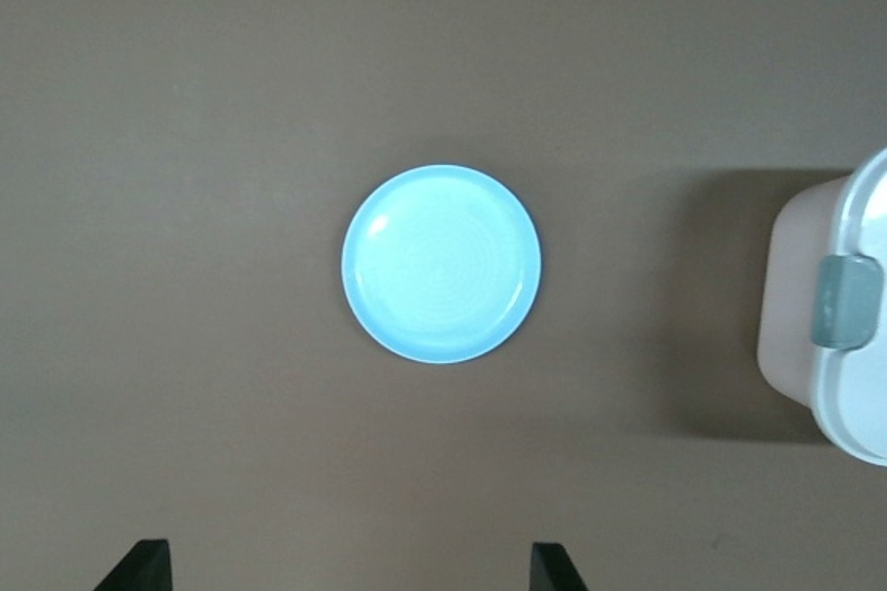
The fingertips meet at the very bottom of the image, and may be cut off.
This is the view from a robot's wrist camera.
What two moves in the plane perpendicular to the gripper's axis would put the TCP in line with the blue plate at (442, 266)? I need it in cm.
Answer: Shift 6.1 cm to the right and 10.1 cm up.
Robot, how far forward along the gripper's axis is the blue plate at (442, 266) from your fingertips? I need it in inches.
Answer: About 17.1 in along the axis.
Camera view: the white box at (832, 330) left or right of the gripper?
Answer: That's right.
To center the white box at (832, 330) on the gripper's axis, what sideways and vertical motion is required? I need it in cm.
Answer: The alignment correction needed for the white box at (832, 330) in the tool frame is 32.3 cm to the right and 5.0 cm up.
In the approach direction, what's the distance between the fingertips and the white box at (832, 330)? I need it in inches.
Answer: The white box at (832, 330) is 10.5 in ahead.
